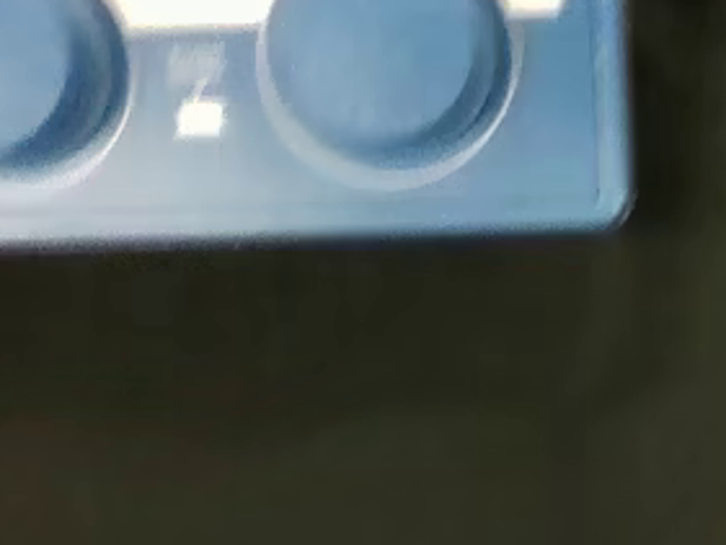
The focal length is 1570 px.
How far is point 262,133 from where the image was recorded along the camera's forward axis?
25.7 centimetres

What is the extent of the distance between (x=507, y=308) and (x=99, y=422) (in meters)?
0.07

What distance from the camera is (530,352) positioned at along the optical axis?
0.899 ft

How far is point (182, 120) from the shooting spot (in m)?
0.26

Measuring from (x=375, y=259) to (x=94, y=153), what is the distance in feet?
0.17

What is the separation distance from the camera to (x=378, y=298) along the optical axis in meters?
0.28

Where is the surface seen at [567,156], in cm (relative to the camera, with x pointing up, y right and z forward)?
(1.9, 3.2, 25.0)

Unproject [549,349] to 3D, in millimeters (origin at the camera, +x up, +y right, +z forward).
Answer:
(-14, 32, 274)

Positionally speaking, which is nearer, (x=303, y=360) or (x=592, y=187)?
(x=592, y=187)

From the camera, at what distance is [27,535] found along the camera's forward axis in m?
0.28

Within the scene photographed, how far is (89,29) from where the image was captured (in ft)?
0.85

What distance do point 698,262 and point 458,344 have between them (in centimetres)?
4.5

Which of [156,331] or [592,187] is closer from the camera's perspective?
[592,187]

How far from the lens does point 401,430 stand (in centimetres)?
27.3

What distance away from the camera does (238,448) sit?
0.908ft

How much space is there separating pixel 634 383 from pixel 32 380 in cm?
10.6

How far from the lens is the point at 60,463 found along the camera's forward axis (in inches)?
11.09

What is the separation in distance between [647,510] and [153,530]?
84 mm

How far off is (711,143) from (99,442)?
0.12 metres

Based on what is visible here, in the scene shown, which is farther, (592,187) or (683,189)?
(683,189)

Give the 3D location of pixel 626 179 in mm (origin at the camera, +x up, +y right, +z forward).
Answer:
(15, 43, 253)
